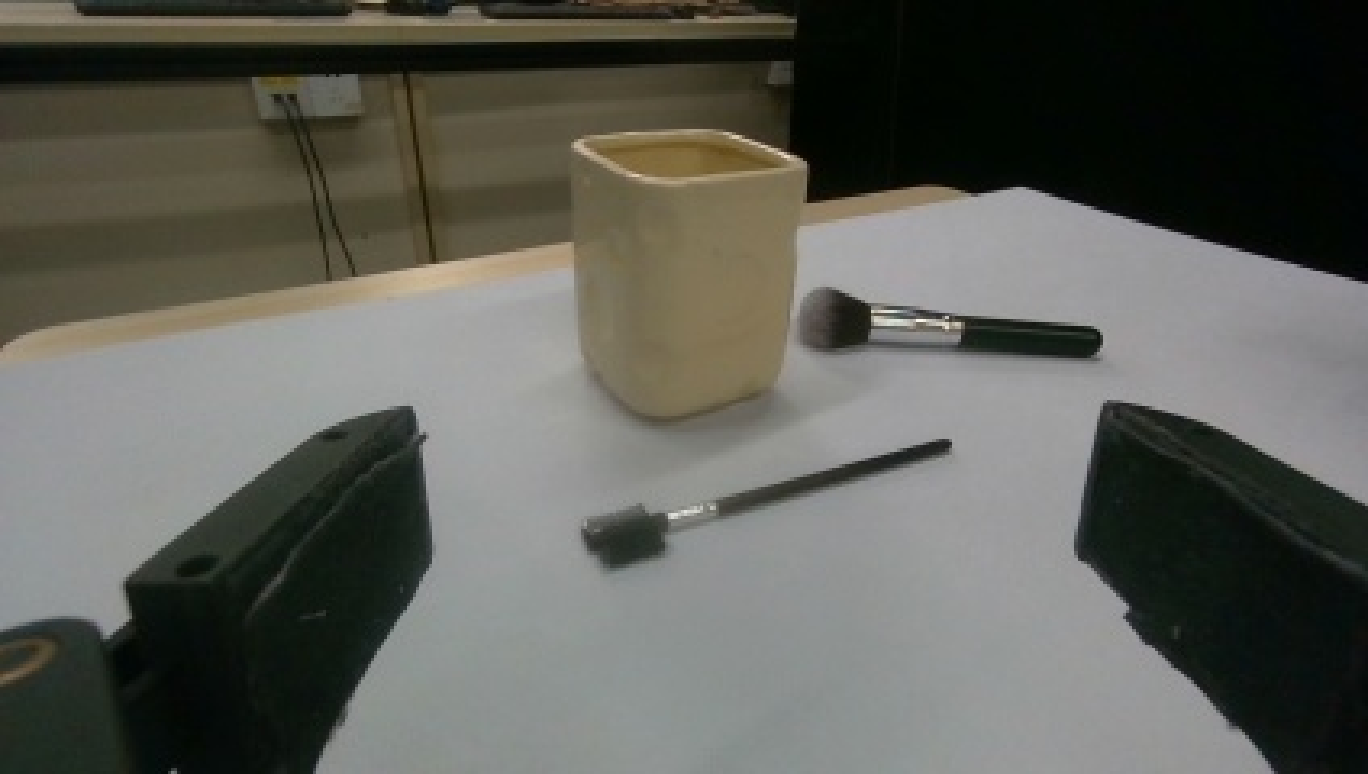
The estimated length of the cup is 13 cm.
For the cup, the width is 10 cm.
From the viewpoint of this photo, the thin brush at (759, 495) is 27 cm away.
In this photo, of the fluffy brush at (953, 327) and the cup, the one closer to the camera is the cup.
